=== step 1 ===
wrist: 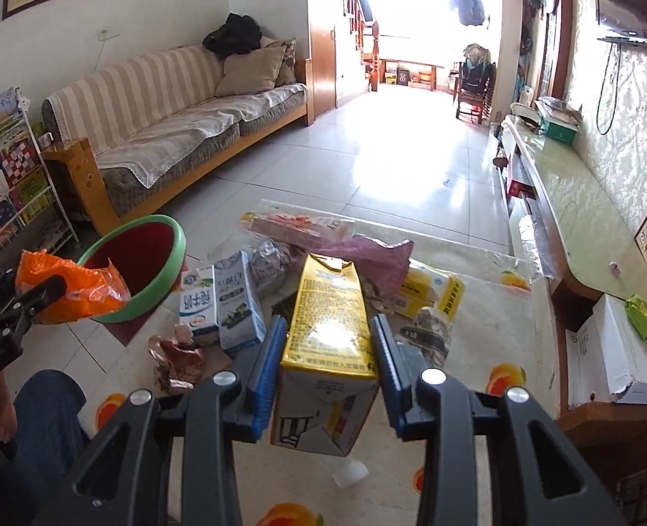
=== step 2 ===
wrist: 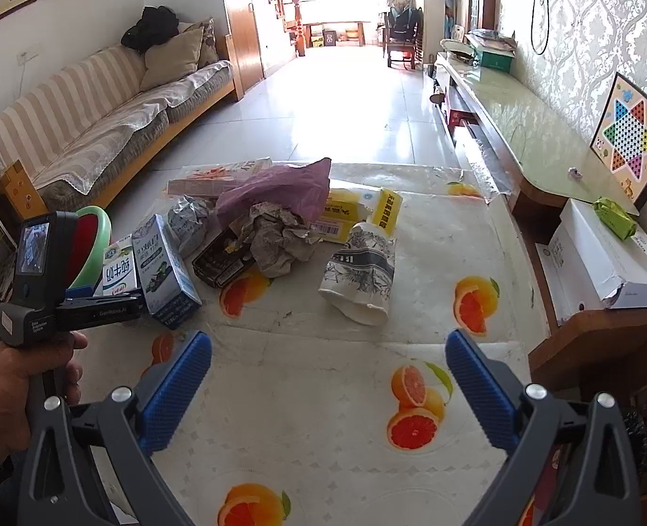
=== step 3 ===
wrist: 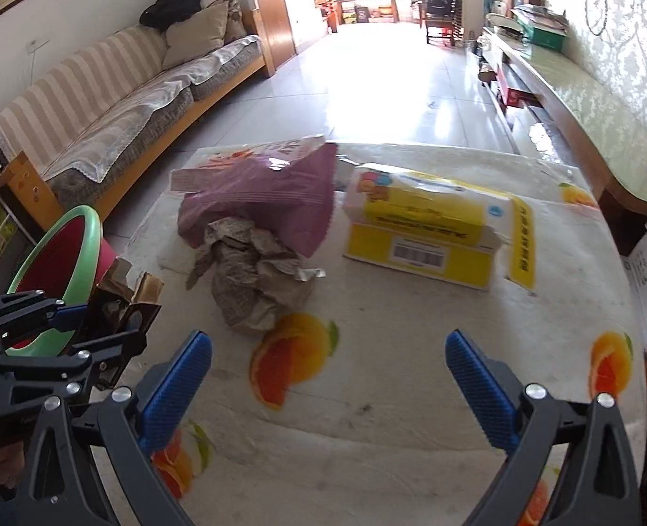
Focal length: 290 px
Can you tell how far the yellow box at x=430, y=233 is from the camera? 18.6 cm
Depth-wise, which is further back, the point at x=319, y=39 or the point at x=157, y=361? The point at x=319, y=39
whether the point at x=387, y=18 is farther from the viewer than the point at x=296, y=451 Yes
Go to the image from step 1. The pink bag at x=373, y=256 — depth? 33.2 cm
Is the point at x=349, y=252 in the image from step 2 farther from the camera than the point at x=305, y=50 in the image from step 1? No
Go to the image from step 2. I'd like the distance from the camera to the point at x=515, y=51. 96.6 cm
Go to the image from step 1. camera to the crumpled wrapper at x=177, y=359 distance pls 28.0 cm
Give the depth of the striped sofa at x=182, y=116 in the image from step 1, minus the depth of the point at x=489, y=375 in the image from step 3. 137.9 cm
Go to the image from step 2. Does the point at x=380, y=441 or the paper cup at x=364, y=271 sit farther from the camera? The paper cup at x=364, y=271
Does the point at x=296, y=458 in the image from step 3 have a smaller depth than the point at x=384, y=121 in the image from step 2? Yes
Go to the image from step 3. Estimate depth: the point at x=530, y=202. 22.1 cm
